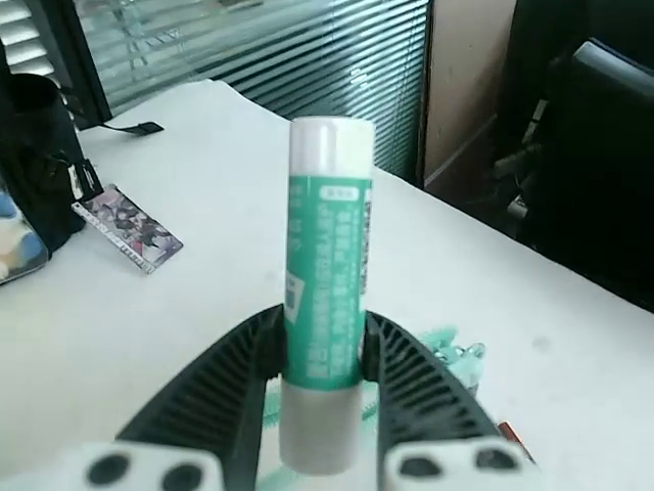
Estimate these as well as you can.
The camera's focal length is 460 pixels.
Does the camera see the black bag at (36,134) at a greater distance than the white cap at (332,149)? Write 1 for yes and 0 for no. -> 1
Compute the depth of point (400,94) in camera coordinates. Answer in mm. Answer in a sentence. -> From the lens, point (400,94) is about 1217 millimeters away.
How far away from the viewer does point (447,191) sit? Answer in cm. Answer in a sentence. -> In camera coordinates, point (447,191) has a depth of 150.1 centimeters.
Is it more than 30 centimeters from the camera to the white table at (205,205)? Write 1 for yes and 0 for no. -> 1
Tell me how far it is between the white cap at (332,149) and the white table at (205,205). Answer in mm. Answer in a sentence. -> The segment joining the white cap at (332,149) and the white table at (205,205) has a length of 433 millimeters.
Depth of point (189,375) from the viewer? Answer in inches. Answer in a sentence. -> The range from the camera to point (189,375) is 4.0 inches.
